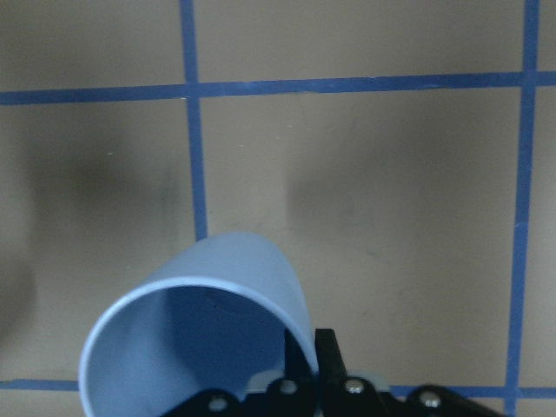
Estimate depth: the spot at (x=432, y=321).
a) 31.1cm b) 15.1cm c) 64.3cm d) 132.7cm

a) 31.1cm

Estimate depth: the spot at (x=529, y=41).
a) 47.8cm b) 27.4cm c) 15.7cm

b) 27.4cm

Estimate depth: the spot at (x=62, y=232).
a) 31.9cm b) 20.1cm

a) 31.9cm

